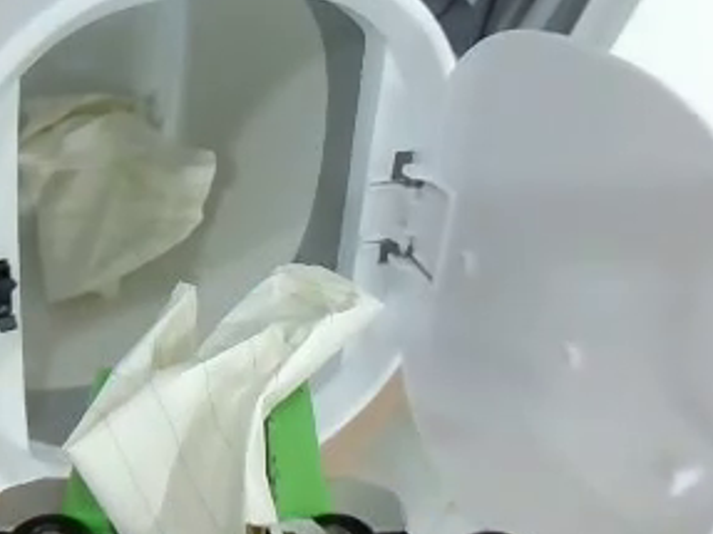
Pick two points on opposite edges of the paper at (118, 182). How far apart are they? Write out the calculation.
Real span ≈ 6.3 cm
Opposite edges: (118, 98), (118, 284)
Span in pixels = 284 - 98 = 186 px
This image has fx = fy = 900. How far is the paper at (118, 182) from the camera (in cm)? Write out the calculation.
Distance = focal length · real span / span in pixels = 900 · 6.3 / 186 = 30.5 cm
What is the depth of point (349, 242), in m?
0.23
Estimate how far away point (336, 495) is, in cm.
11.8
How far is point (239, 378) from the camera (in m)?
0.13
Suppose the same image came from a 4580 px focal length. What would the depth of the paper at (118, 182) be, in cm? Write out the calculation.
Distance = focal length · real span / span in pixels = 4580 · 6.3 / 186 = 155.1 cm
